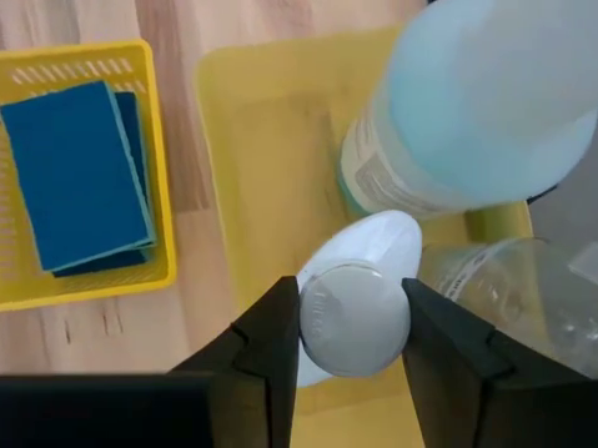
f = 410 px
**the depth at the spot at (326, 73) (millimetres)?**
285 mm

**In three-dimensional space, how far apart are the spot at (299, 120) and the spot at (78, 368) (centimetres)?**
24.2 cm

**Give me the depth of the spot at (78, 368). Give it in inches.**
11.5 in

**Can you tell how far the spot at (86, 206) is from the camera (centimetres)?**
24.9 cm

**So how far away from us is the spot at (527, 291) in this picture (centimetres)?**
14.1 cm

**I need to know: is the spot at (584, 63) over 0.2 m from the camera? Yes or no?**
no

